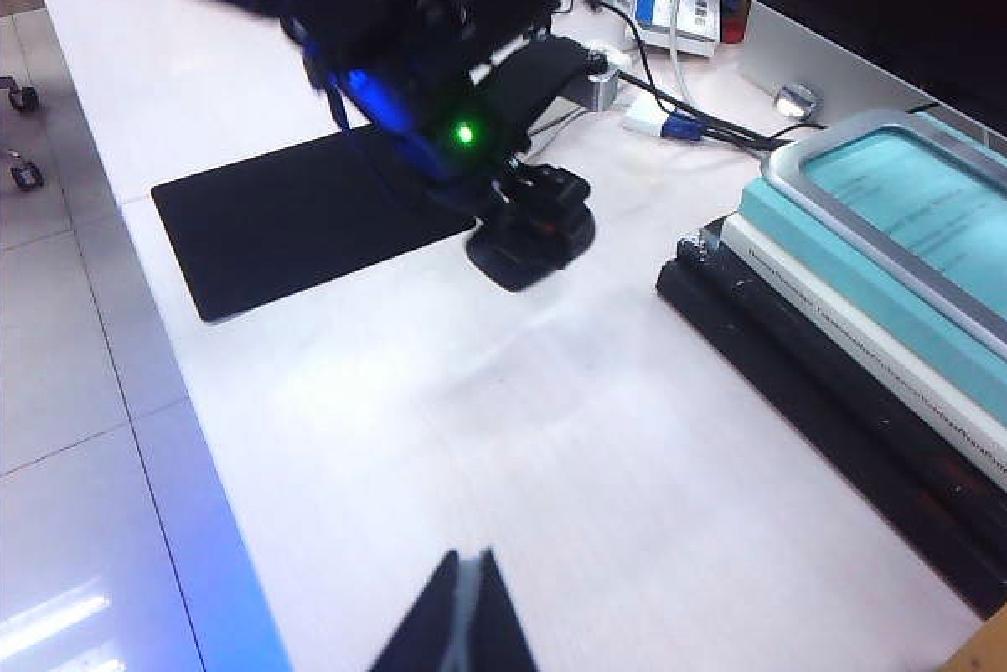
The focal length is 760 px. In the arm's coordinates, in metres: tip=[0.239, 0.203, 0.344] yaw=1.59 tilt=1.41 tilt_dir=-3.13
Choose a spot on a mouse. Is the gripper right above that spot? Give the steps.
Mouse: at (526, 247)
Spot straight below the gripper: below the picture
Offset right in the picture ≈ 0.003 m
Offset up in the picture ≈ 0.294 m
Picture right, in the arm's axes = (cos(yaw), sin(yaw)) = (cos(1.59), sin(1.59)) = (-0.019, 1.000)
Picture up, in the arm's axes = (-sin(yaw), cos(yaw)) = (-1.000, -0.019)
Move = offset right × picture right + offset up × picture up = 0.003 × (-0.019, 1.000) + 0.294 × (-1.000, -0.019) = (-0.294, -0.003) m
New position = tip + move = (0.239, 0.203) + (-0.294, -0.003) = (-0.055, 0.200) m
Distance to move = √((-0.294)² + (-0.003)²) = 0.294 m
Lined up (within 0.02 m)? 0.294 ≥ 0.02, so no
